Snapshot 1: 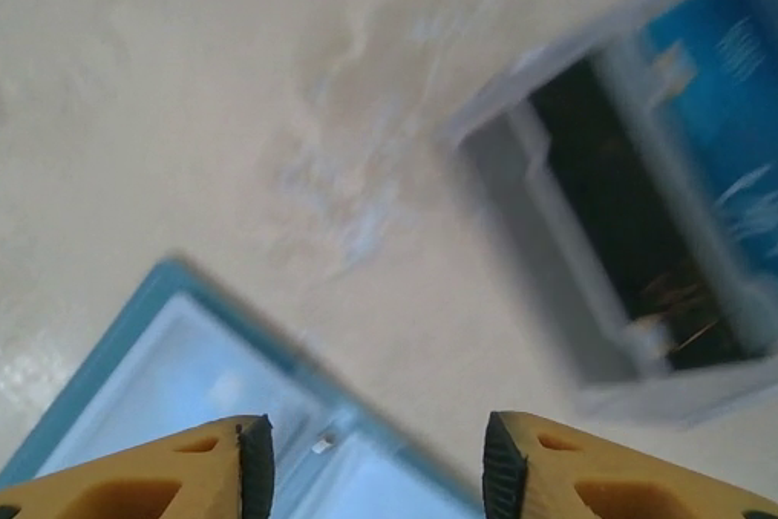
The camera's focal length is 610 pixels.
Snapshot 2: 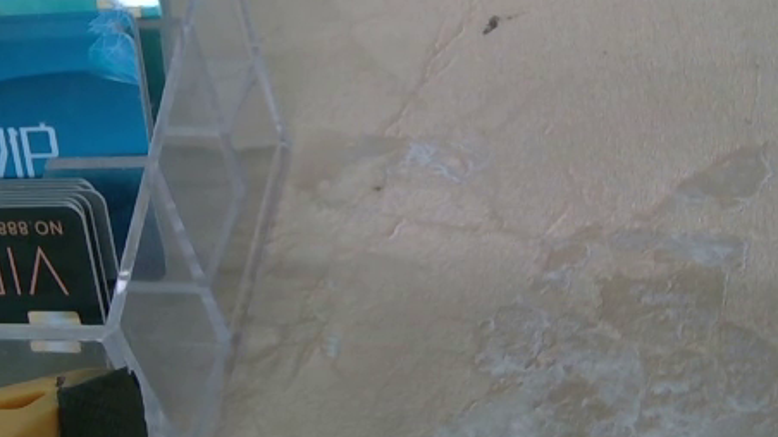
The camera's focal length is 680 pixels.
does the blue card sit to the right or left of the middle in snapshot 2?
left
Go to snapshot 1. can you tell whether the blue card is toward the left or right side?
right
